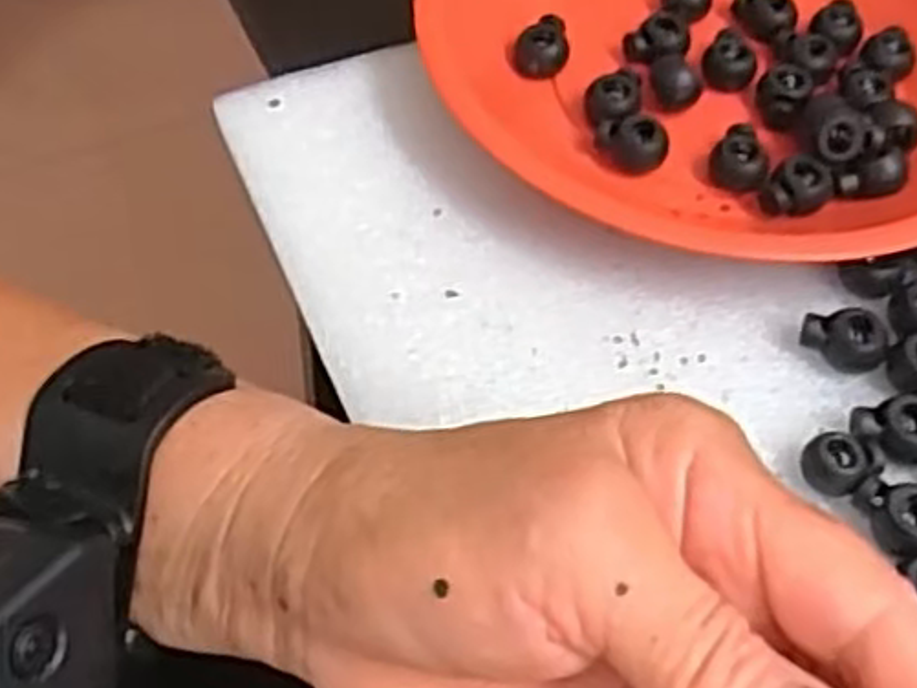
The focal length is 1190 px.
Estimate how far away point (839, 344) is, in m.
0.316
